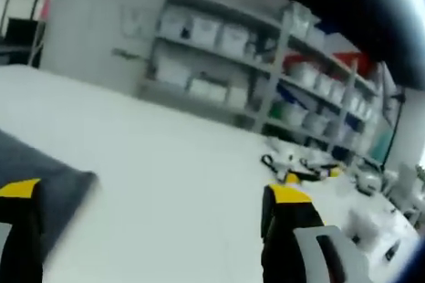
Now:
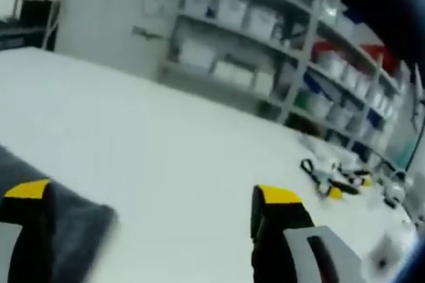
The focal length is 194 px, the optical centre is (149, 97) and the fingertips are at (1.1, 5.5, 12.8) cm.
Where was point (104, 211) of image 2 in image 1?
[87, 175]
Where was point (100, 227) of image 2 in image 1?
[84, 184]
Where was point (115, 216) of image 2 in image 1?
[96, 178]
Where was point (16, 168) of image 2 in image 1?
[23, 151]
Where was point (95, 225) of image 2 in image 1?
[81, 183]
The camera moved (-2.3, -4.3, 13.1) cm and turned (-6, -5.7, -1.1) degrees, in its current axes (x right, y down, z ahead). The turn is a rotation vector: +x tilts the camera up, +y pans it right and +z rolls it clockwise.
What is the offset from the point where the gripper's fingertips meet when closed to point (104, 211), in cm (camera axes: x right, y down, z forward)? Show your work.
Match in image 1: (87, 175)
Lens distortion: too large to triangulate
Depth by eye ≈ 21.5 cm
Right of the camera ≈ -5.9 cm
Down from the camera ≈ 14.7 cm
From the fingertips = (right, down, depth) − fingertips = (-5.9, 14.7, 21.5) − (1.1, 5.5, 12.8) = (-7.0, 9.2, 8.7) cm
If I closed now, would that point be between the fingertips? no
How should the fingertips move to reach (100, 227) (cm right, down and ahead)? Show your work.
Match in image 1: (84, 184)
Lens distortion: too large to triangulate
Depth by eye ≈ 18.9 cm
Right of the camera ≈ -5.9 cm
Down from the camera ≈ 15.6 cm
From the fingertips = (right, down, depth) − fingertips = (-5.9, 15.6, 18.9) − (1.1, 5.5, 12.8) = (-7.0, 10.1, 6.1) cm
If I closed now, would that point be between the fingertips? no
